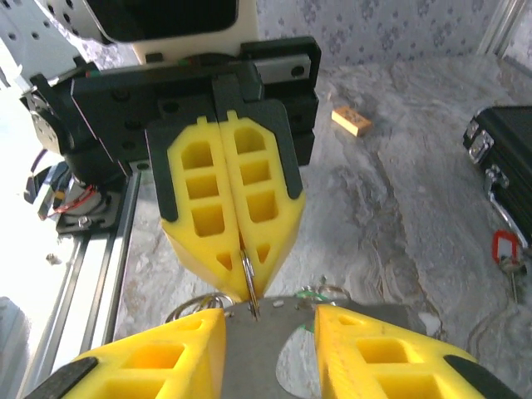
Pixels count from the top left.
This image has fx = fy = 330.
Q: How far must the end effector move forward until its tips are level with the black case at [503, 141]? In metres, please.
A: 0.304
Q: Determine how far the end effector tips are from the red key at [504, 250]. In metres, please.
A: 0.360
Q: How far is the black case at [503, 141] displaced sideways from the gripper fingers? In metres, please. Use signs: + is left.
A: -0.280
